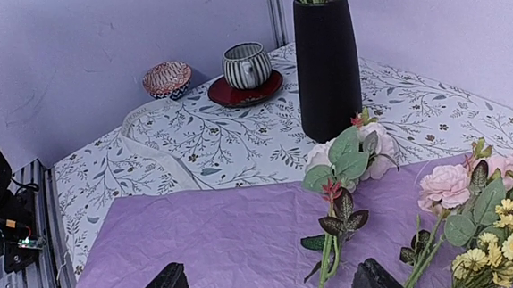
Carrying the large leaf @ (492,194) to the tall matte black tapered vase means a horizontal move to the left in the frame.
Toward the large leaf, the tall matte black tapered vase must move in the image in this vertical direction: down.
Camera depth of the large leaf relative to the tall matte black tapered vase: closer.
